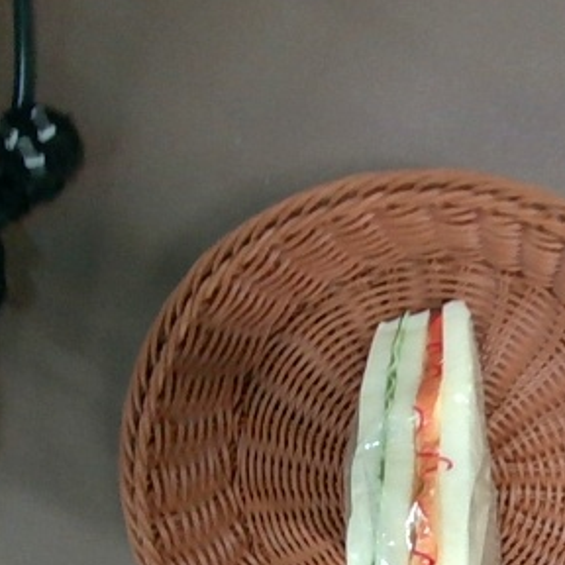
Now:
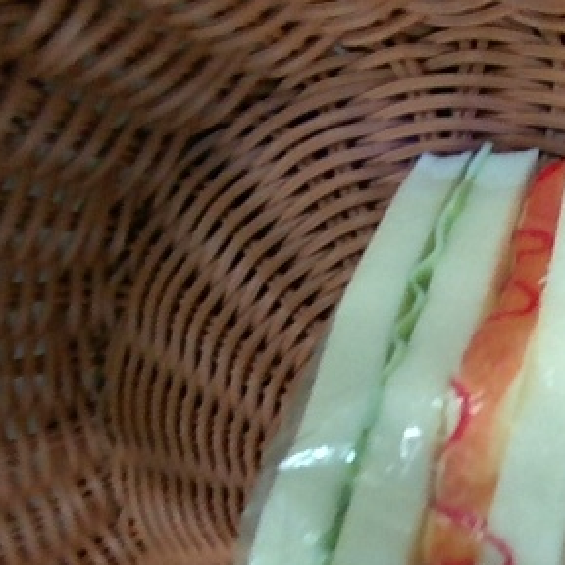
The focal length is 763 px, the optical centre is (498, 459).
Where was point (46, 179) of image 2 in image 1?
[210, 371]
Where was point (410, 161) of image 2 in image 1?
[375, 326]
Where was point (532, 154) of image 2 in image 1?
[427, 311]
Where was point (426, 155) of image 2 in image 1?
[382, 322]
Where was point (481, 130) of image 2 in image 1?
[403, 306]
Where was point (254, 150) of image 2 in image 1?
[299, 336]
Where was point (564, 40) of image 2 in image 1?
[430, 261]
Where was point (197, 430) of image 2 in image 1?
[290, 482]
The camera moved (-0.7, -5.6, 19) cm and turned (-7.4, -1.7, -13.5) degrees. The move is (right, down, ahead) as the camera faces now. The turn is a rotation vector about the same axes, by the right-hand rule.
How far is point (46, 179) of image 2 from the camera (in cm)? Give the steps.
In image 1: (210, 371)
Lens distortion: small
With the camera's turn undone = (210, 371) rotated by (7.4, 1.7, 13.5) degrees = (268, 207)
Disparity in x = 268 - 46 = 222 px
Pixels from centre = 268 - 498 = -230 px
Depth = (focal length * move right - pixels from centre * move ahead) / disparity = (763 * (-0.7) - (-230) * 19) / 222 = (-534.1 - (-4370)) / 222 = 3835.9 / 222 = 17.3 cm
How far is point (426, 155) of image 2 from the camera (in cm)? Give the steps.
In image 1: (382, 322)
Lens distortion: small
With the camera's turn undone = (382, 322) rotated by (7.4, 1.7, 13.5) degrees = (449, 197)
Disparity in y = 197 - 155 = 42 px
Pixels from centre = 197 - 459 = -262 px
Depth = (focal length * move down - pixels from centre * move ahead) / disparity = (763 * (-5.6) - (-262) * 19) / 42 = (-4272.8 - (-4978)) / 42 = 705.2 / 42 = 16.8 cm
